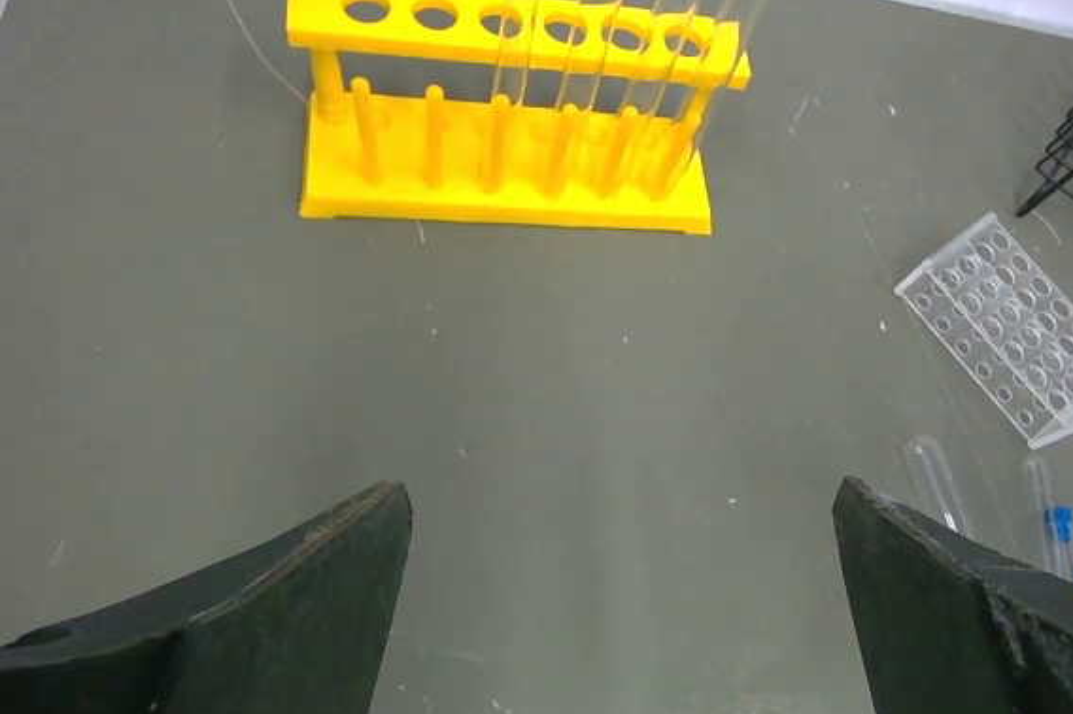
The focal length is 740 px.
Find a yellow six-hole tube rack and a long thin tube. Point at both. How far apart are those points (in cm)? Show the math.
Yellow six-hole tube rack: at (388, 157), depth ≈ 40.6 cm
Long thin tube: at (580, 93), depth ≈ 38.9 cm
Difference across the image ≈ 11.1 cm
Depth difference = 40.6 - 38.9 = 1.7 cm
Distance = √(difference across the image² + depth difference²) = √(11.1² + 1.7²) = 11.2 cm
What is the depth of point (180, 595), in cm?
9.0
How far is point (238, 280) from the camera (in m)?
0.377
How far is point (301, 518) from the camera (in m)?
0.342
